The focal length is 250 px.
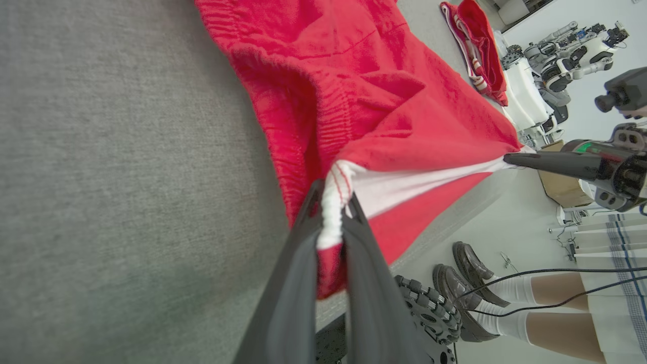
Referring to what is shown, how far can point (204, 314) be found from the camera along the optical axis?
0.103 m

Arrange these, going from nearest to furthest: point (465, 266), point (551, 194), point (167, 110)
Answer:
point (167, 110) < point (465, 266) < point (551, 194)

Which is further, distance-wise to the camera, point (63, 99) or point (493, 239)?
point (493, 239)

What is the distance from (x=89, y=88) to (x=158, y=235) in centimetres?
6.3

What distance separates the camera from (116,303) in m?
0.086

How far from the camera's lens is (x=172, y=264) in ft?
0.323

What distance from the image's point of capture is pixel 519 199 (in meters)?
1.655

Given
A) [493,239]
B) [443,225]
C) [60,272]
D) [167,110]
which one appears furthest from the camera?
[493,239]

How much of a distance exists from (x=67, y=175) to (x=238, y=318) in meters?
0.088

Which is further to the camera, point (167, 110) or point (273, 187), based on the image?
point (273, 187)

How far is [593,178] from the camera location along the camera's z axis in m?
0.220

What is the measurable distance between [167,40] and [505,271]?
5.097 feet

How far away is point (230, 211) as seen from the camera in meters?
0.116

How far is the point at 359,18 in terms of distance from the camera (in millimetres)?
213

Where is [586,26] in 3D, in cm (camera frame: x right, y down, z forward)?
(313.5, -177.4, 276.7)

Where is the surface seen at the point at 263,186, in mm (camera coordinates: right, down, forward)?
(-32, 7, 129)

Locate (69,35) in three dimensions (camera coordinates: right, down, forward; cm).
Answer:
(-10.0, -5.4, 9.0)

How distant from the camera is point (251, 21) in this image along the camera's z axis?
147mm

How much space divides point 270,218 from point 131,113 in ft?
0.249

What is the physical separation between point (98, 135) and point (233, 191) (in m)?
0.056

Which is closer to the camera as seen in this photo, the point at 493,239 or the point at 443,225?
the point at 443,225

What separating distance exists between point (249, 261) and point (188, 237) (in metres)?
0.030

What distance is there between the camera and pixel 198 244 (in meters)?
0.106
